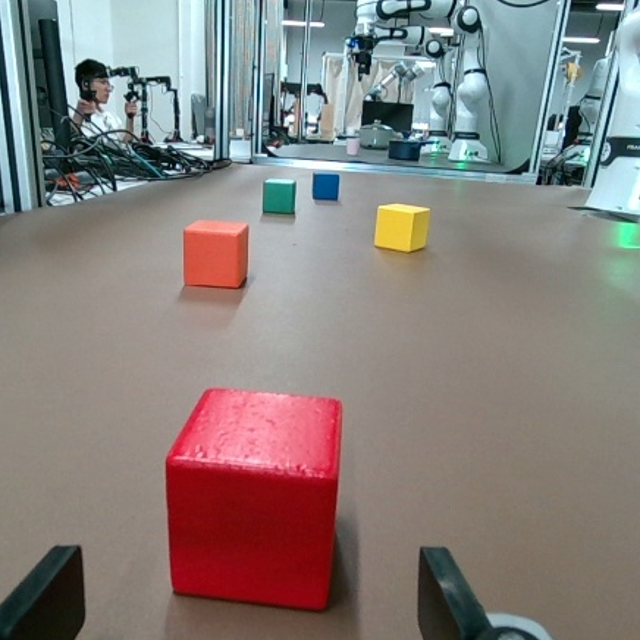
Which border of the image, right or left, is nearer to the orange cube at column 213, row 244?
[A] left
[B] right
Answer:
A
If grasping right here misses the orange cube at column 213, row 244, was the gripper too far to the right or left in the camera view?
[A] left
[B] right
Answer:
B
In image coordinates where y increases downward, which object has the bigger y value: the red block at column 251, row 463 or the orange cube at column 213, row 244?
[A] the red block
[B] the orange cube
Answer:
A
